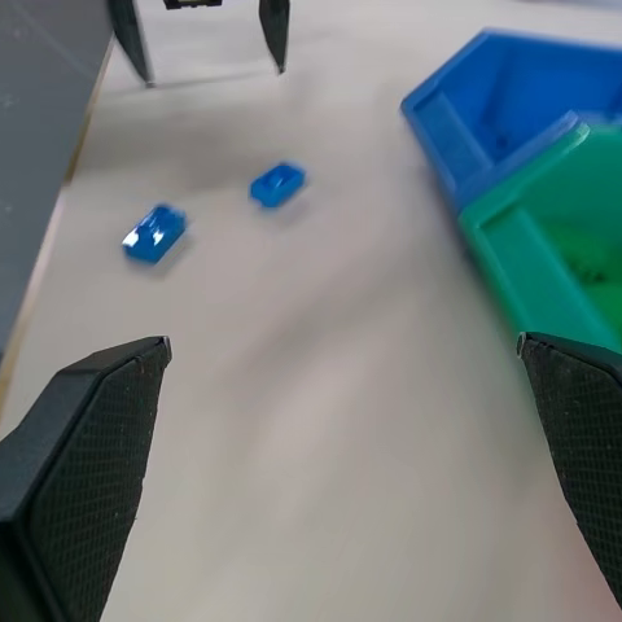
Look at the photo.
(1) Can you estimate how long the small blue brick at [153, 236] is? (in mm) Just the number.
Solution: 30
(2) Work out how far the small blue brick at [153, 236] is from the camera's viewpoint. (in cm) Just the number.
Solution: 22.9
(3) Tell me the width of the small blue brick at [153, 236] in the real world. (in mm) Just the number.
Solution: 17
